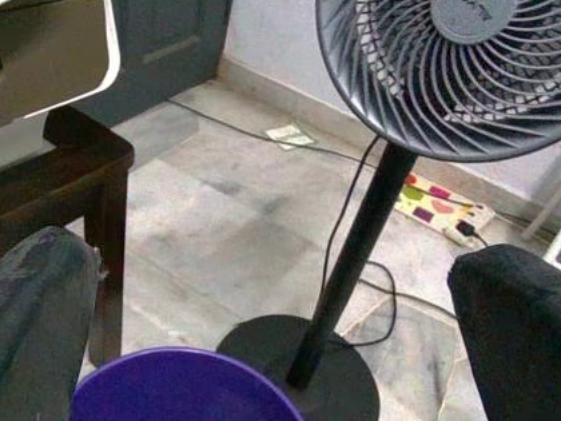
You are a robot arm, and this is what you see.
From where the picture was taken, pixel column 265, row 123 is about 1.56 metres away.
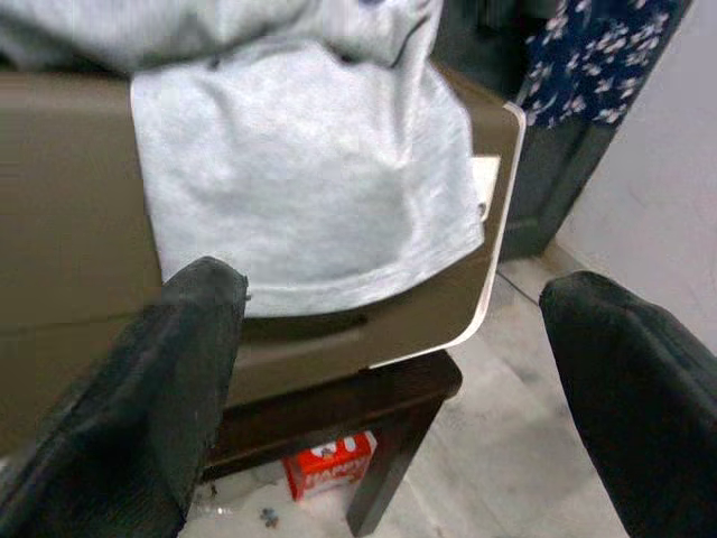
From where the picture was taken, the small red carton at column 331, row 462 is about 0.74 metres away.
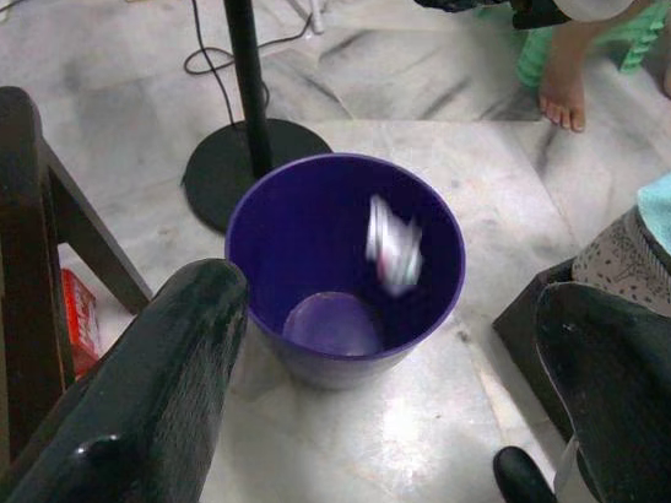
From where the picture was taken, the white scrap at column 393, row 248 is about 0.73 metres away.
